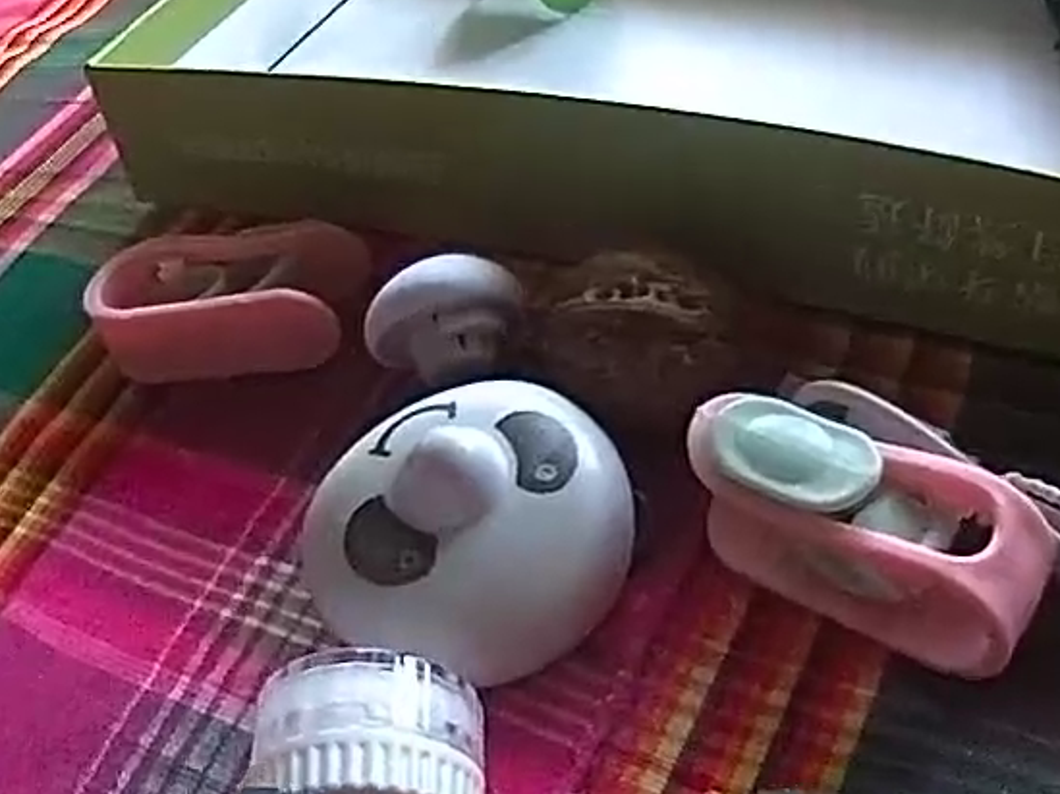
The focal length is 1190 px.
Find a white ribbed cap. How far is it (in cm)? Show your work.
Position in the image: (369, 764)
Endpoints: (246, 767), (485, 767)
Apparent span = 485 − 246 = 239 px
True span ≈ 2.7 cm
Depth = focal length × true span / apparent span = 1190 × 2.7 / 239 = 13.4 cm
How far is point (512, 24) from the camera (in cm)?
26.7
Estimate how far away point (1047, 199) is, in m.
0.152
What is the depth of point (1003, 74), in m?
0.227
